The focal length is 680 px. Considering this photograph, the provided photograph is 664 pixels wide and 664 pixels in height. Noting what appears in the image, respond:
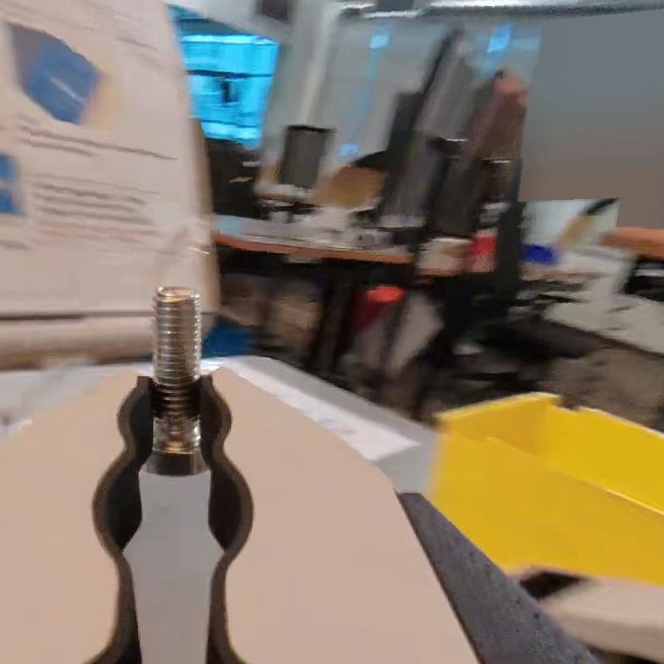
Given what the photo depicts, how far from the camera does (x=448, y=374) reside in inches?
152.44

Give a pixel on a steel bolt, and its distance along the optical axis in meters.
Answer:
(172, 347), 0.130 meters

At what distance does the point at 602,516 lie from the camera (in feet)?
1.526

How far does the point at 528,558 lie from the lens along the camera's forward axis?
1.635 ft

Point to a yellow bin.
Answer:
(637, 487)

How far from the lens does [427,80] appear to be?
119.6 cm

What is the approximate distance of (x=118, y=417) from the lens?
106 mm
